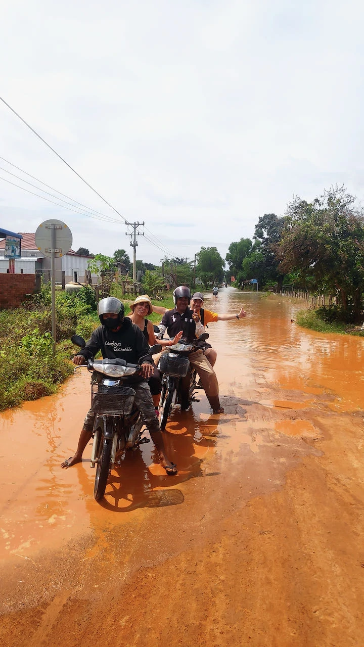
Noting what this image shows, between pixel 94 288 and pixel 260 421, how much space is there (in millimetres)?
13328

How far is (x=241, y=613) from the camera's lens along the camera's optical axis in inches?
94.7

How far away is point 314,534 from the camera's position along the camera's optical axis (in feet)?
10.3

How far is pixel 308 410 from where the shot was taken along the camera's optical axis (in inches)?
244

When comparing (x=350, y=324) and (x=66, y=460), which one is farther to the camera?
(x=350, y=324)

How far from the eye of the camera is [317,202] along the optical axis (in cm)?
1673

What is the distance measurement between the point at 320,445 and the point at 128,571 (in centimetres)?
290

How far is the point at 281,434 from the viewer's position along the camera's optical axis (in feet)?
17.1

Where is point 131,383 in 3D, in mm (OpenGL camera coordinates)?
(-491, -590, -4031)

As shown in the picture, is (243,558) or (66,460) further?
(66,460)

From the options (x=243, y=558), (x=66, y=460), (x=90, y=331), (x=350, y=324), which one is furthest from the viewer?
(x=350, y=324)

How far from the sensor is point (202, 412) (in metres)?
6.19

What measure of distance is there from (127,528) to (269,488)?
4.57 ft

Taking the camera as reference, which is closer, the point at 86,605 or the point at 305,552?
the point at 86,605

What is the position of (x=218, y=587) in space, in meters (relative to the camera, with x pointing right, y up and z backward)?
(0.23, -1.67, -2.60)

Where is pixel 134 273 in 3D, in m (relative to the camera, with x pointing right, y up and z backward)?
(-4.51, 4.70, -38.97)

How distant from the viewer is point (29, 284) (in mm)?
13297

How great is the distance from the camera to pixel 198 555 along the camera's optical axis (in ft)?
9.53

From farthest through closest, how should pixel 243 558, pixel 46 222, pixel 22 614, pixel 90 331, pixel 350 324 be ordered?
pixel 350 324
pixel 90 331
pixel 46 222
pixel 243 558
pixel 22 614

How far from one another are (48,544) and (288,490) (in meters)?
2.11

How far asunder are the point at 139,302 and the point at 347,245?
12.5 metres

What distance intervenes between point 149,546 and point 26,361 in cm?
507

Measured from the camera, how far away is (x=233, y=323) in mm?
19422
